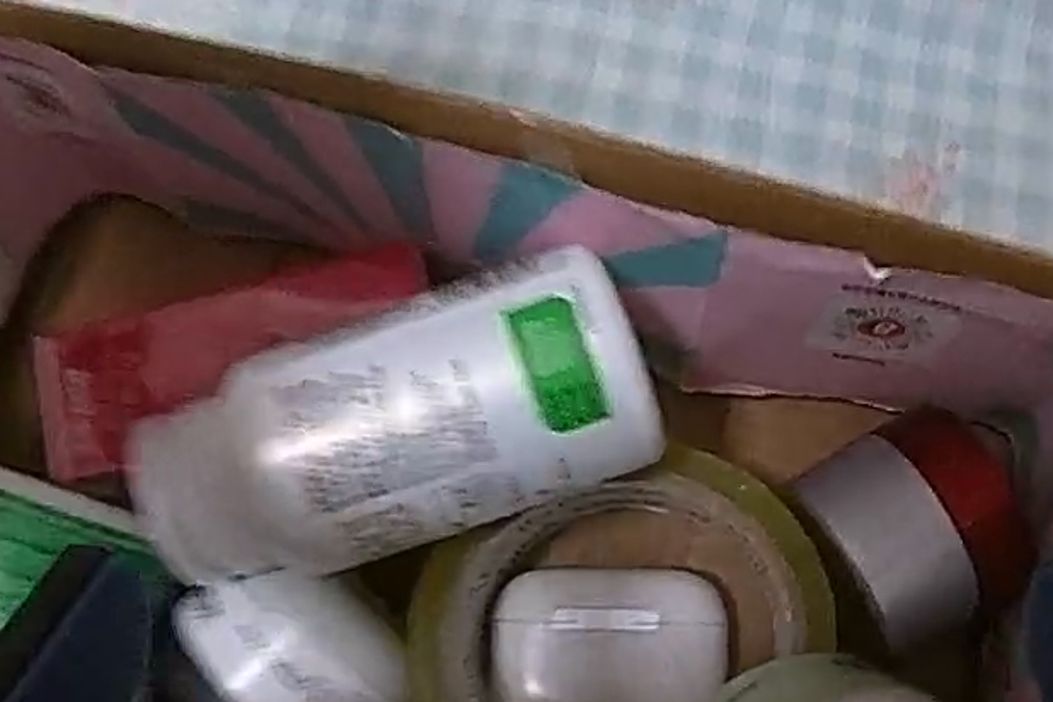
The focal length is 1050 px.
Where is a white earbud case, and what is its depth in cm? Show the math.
Location: (612, 650)
Endpoints: (489, 656), (726, 656)
Span in pixels = 726 - 489 = 237 px
True span ≈ 5.3 cm
Distance = focal length * true span / span in pixels = 1050 * 5.3 / 237 = 23.5 cm
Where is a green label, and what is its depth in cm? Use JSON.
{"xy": [559, 367], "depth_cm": 18.9}
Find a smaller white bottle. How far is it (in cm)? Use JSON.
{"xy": [290, 665], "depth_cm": 19.7}
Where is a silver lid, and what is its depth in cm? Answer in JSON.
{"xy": [919, 512], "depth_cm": 20.6}
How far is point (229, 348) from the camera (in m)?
0.234
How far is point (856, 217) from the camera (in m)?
0.184
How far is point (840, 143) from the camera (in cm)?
29.1
